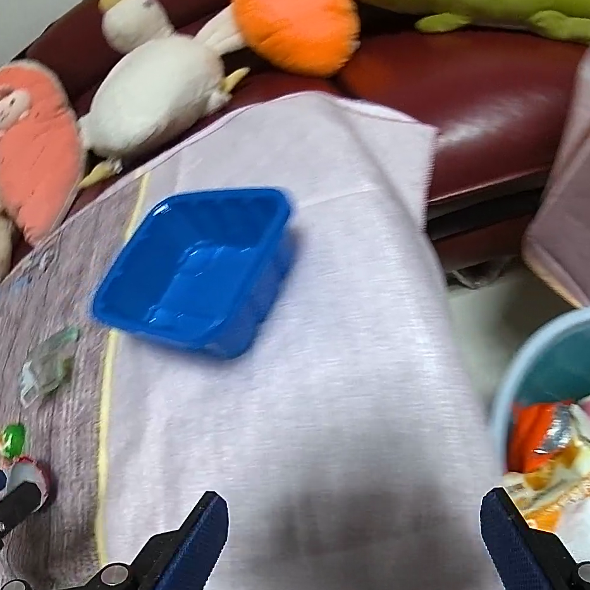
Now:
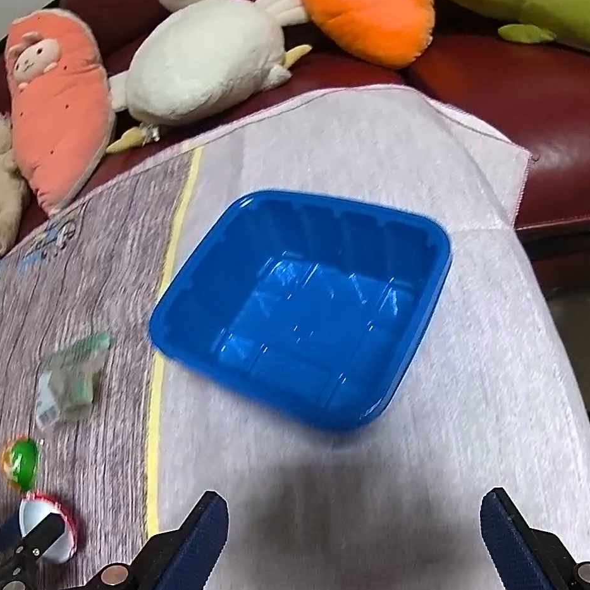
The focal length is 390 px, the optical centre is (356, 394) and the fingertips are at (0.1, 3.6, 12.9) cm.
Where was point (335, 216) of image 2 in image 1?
[218, 204]
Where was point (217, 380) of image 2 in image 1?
[144, 338]
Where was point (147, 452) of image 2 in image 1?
[101, 410]
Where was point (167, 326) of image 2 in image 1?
[103, 303]
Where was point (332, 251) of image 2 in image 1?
[224, 233]
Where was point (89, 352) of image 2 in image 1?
[61, 343]
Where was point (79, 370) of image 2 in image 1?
[54, 357]
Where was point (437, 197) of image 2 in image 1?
[317, 176]
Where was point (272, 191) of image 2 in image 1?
[180, 195]
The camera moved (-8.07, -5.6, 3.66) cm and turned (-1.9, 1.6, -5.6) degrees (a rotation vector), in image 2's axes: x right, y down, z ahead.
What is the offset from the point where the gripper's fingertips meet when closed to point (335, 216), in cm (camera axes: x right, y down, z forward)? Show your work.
Match in image 1: (218, 204)
Lens distortion: too large to triangulate
Estimated depth ~ 20.6 cm
Right of the camera ~ -1.2 cm
Down from the camera ~ -10.1 cm
Offset = (right, down, depth) - fingertips = (-1.2, -10.1, 20.6) - (0.1, 3.6, 12.9) = (-1.3, -13.7, 7.7) cm
Between the fingers? no
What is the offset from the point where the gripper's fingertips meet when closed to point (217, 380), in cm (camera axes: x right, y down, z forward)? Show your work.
Match in image 1: (144, 338)
Lens distortion: too large to triangulate
Estimated depth ~ 17.6 cm
Right of the camera ~ -6.5 cm
Down from the camera ~ -0.7 cm
Offset = (right, down, depth) - fingertips = (-6.5, -0.7, 17.6) - (0.1, 3.6, 12.9) = (-6.6, -4.3, 4.7) cm
Between the fingers? no
